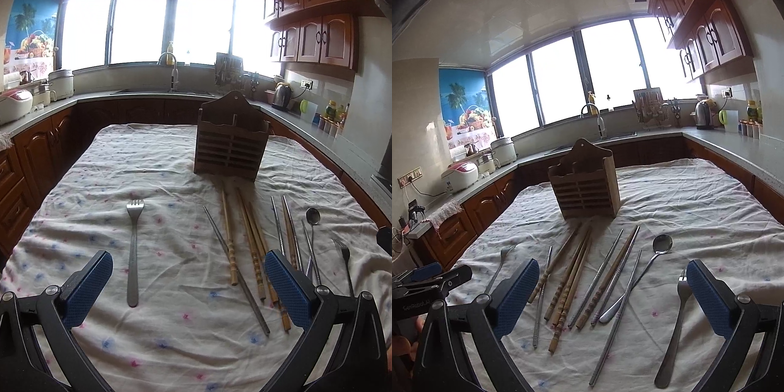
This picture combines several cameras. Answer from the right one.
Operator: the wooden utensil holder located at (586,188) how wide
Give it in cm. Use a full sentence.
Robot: In reality, the wooden utensil holder located at (586,188) is 15.8 cm wide.
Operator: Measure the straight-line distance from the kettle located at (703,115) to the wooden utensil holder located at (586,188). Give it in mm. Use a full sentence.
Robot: The Euclidean distance from the kettle located at (703,115) to the wooden utensil holder located at (586,188) measures 1282 mm.
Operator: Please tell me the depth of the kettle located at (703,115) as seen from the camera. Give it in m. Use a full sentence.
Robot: The distance from the camera to the kettle located at (703,115) is 1.193 m.
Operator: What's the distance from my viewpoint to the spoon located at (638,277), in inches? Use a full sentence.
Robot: The spoon located at (638,277) lies at roughly 10.1 in from the camera.
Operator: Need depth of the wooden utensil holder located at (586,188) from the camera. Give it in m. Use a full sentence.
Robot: The range from the camera to the wooden utensil holder located at (586,188) is 0.417 m.
